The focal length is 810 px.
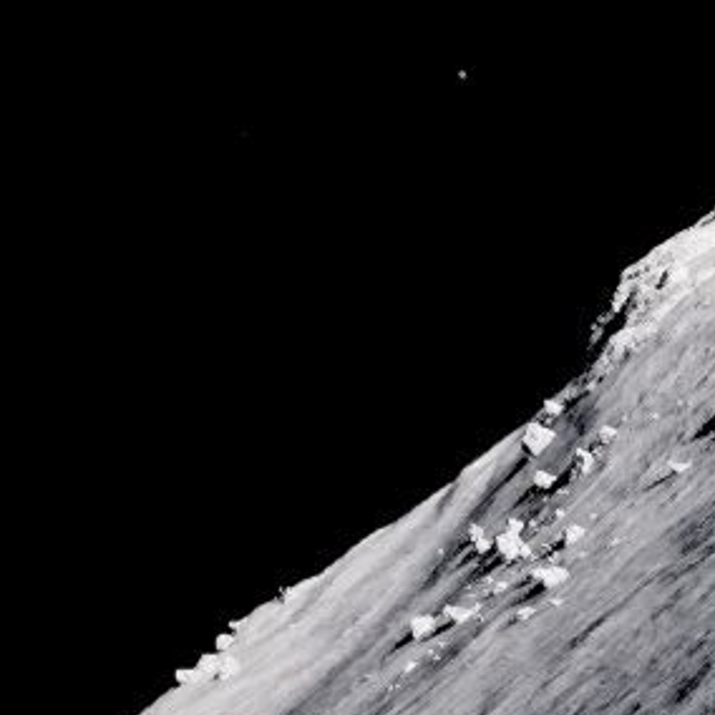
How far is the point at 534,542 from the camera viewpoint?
155 feet

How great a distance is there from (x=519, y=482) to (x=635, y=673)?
65.1 meters

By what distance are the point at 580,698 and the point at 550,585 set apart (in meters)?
15.4

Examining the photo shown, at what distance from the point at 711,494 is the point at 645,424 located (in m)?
28.8

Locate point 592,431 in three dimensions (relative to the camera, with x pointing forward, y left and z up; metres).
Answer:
(68.65, -19.03, -6.85)

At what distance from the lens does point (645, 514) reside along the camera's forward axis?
32207mm

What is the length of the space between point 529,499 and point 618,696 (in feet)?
174

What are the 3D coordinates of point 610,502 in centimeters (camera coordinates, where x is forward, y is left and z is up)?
(4159, -1255, -772)

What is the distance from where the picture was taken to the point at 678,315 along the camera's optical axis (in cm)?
8004

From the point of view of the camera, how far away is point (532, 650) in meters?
22.7

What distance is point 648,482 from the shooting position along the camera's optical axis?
39520 millimetres

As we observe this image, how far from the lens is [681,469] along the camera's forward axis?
118 feet

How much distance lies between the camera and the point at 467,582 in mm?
53878

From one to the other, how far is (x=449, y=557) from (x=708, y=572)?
5914 centimetres

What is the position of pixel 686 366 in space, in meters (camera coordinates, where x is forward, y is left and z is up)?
(61.94, -23.47, -1.38)

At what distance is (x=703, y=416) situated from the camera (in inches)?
1769

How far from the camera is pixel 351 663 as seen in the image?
2421 inches
